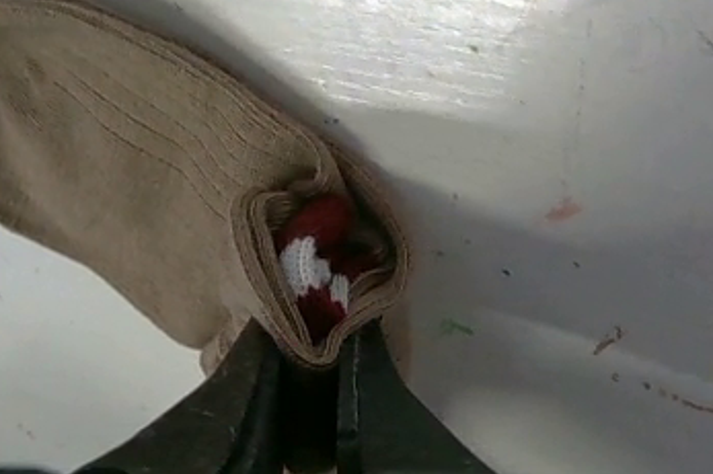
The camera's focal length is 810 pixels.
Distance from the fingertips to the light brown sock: 6 centimeters.
